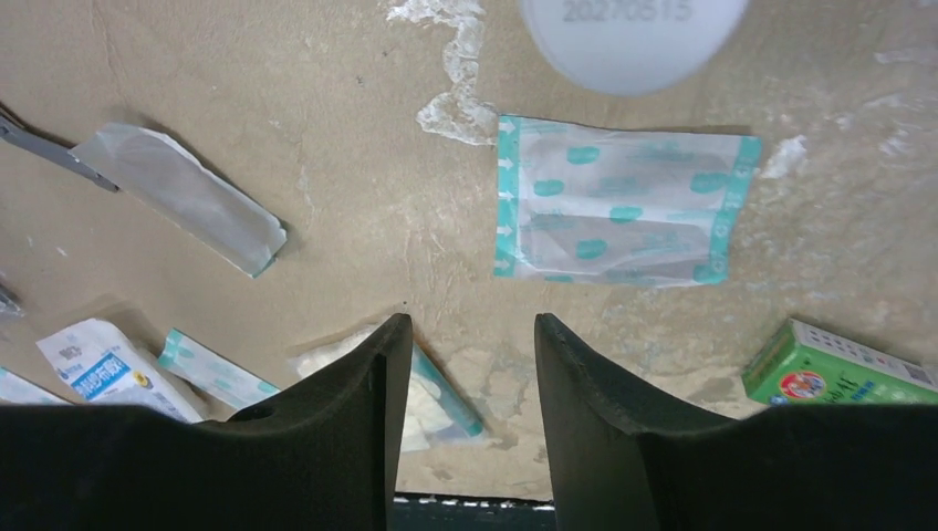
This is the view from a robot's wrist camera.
Prompt: For a two-finger grasp, how wide is the teal-edged dressing packet?
Response: The teal-edged dressing packet: about 89mm.

Prompt: So how far away from us is the teal-edged dressing packet in this picture?
Response: The camera is 181mm from the teal-edged dressing packet.

